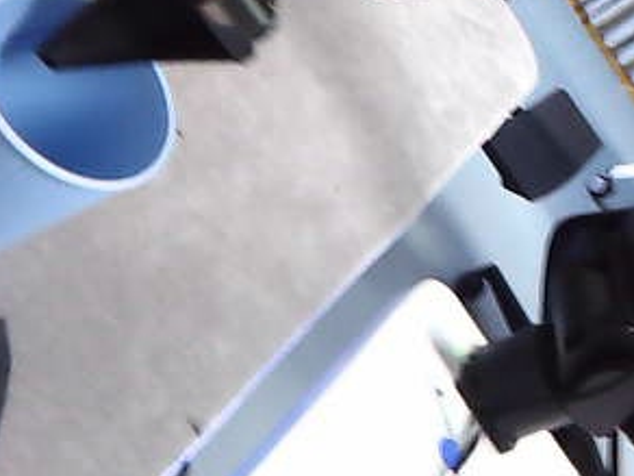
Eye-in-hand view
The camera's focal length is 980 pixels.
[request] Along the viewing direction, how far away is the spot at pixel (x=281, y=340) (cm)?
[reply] around 52.5 cm
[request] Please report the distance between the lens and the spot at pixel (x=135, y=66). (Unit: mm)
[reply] around 376 mm
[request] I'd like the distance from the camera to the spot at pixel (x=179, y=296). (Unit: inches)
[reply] around 19.2 in
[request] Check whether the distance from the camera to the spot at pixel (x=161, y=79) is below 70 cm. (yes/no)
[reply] yes
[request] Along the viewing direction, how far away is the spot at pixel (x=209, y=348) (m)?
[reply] around 0.489 m
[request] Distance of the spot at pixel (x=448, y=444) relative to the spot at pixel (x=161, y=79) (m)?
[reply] around 0.318 m
